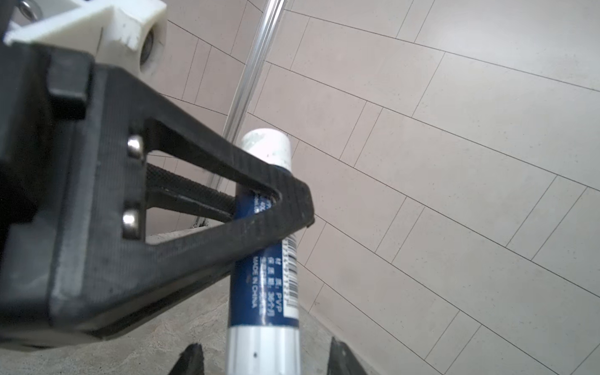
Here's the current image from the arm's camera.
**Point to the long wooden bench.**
I'd need a view that shows the long wooden bench, and this one doesn't.

